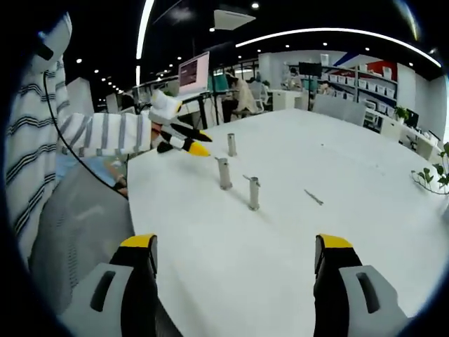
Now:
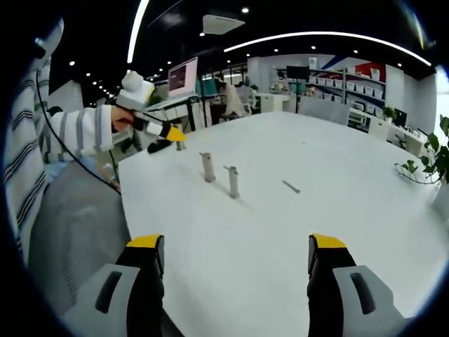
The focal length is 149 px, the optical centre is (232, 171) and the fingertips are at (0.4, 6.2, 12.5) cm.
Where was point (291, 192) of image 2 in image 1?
[314, 204]
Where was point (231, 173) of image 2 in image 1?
[253, 184]
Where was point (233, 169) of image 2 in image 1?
[255, 180]
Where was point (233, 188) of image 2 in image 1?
[253, 200]
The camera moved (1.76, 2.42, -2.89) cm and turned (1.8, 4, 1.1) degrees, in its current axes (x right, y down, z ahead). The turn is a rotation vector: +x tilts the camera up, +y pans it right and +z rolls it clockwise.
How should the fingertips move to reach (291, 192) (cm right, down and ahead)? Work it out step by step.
Match in image 1: (314, 204)
Lens distortion: too large to triangulate
Estimated depth ≈ 28.3 cm
Right of the camera ≈ 12.1 cm
Down from the camera ≈ 4.4 cm
Offset = (right, down, depth) − fingertips = (12.1, 4.4, 28.3) − (0.4, 6.2, 12.5) = (11.7, -1.8, 15.8) cm
Between the fingers? no
